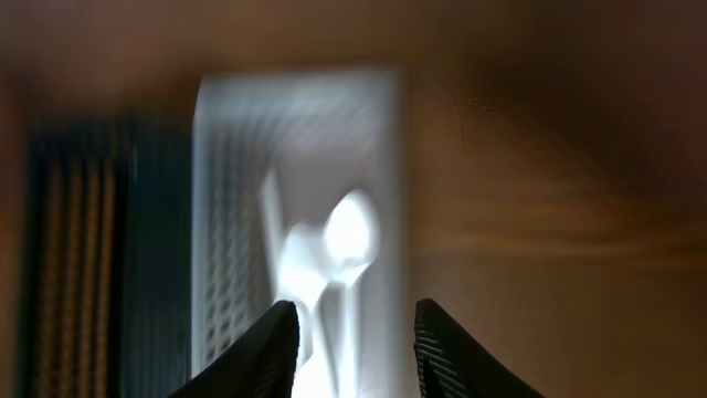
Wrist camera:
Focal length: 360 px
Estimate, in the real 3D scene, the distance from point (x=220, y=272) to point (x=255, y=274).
5.1cm
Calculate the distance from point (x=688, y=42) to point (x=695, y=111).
5.4cm
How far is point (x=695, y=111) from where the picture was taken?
27.2cm
